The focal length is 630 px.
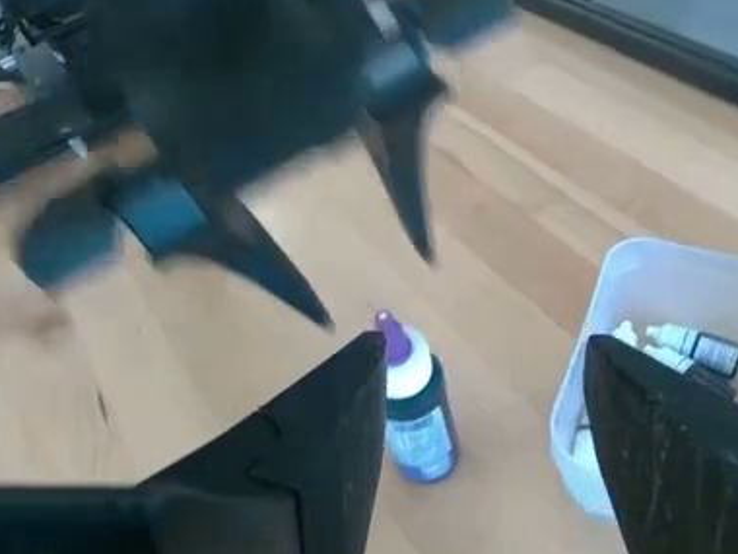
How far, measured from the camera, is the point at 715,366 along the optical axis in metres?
0.305

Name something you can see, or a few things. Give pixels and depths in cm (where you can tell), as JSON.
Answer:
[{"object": "bottle", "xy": [414, 407], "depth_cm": 25.8}, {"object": "clear tub", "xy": [663, 273]}]

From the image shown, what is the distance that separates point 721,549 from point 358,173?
0.439m

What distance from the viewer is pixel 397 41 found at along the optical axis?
20.7cm

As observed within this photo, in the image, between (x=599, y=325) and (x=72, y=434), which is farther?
(x=72, y=434)

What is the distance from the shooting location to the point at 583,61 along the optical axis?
0.526 metres

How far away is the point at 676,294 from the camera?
31.6cm

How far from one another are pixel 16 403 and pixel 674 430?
1.392 ft

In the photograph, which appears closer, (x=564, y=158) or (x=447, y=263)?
(x=447, y=263)

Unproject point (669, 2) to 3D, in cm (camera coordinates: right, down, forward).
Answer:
(107.7, -98.3, 212.4)

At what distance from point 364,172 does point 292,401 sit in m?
0.419

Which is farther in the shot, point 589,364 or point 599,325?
point 599,325

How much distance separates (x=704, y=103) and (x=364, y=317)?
0.314 metres

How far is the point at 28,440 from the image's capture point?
1.267 ft

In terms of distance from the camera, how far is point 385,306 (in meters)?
0.396

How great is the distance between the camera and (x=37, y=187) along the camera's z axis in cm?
55.7

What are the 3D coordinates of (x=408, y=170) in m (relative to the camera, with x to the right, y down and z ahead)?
(0.016, -0.041, 0.237)

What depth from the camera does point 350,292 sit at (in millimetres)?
409
